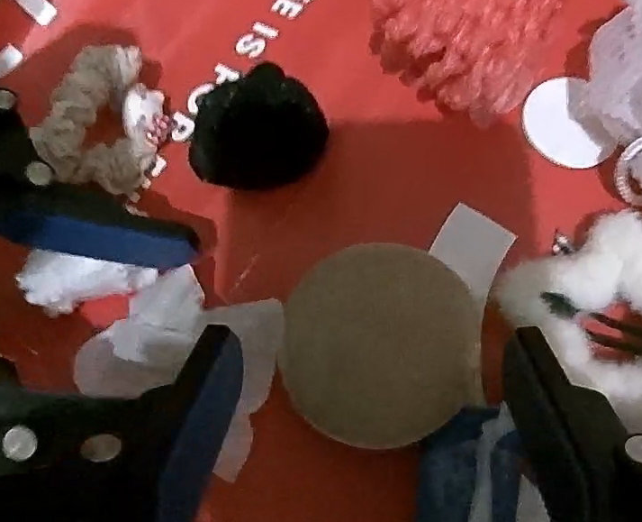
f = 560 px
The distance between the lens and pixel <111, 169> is 18.3 centimeters.
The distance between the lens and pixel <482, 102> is 14.6 centimeters.
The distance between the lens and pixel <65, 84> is 16.6 centimeters.
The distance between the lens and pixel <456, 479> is 12.1 centimeters.
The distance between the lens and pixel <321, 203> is 16.7 centimeters.
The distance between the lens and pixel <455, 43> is 13.0 centimeters.
